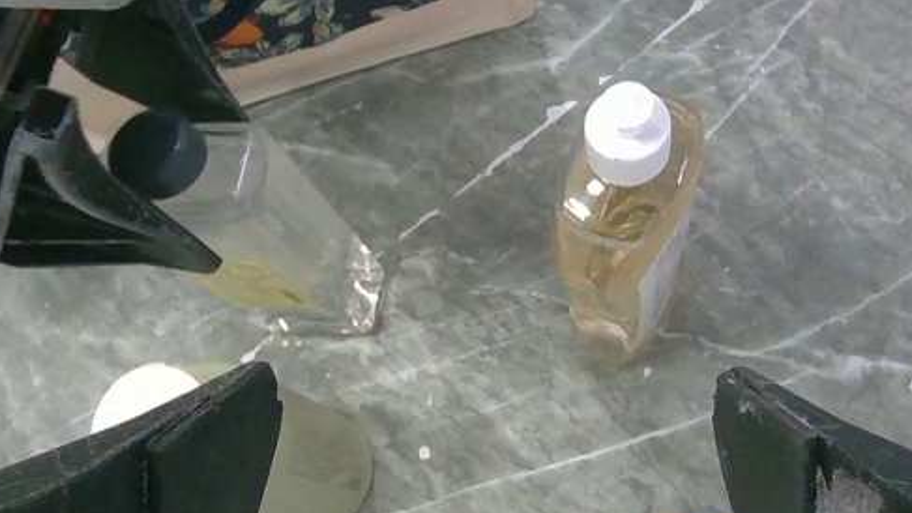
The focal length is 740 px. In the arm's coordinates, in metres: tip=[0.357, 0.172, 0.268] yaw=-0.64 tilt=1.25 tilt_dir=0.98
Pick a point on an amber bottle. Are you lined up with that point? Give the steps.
Amber bottle: at (628, 221)
Spot straight below the gripper: (588, 497)
Gap right in the image: about 0.027 m
Gap up in the image: about 0.085 m
Image right, in the arm's axes = (cos(yaw), sin(yaw)) = (cos(-0.64), sin(-0.64)) = (0.802, -0.597)
Image up, in the arm's axes = (-sin(yaw), cos(yaw)) = (0.597, 0.802)
Move = gap right * image right + gap up * image up = 0.027 * (0.802, -0.597) + 0.085 * (0.597, 0.802) = (0.072, 0.052) m
New position = tip + move = (0.357, 0.172) + (0.072, 0.052) = (0.429, 0.224) m
Length of the move = sqrt(0.072^2 + 0.052^2) = 0.089 m
Lined up (within 0.02 m)? 0.089 >= 0.02, so no
